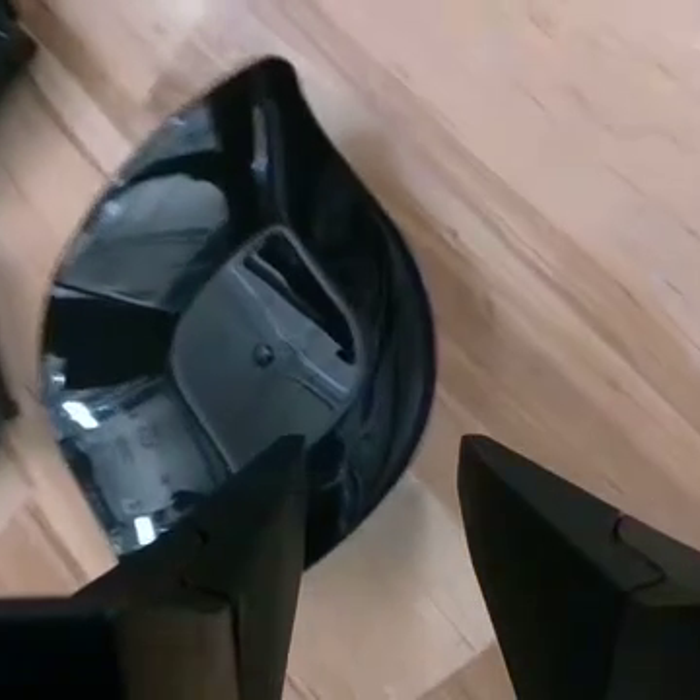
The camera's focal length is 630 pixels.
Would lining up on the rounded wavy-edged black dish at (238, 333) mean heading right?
no
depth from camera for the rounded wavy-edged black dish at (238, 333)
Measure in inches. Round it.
6
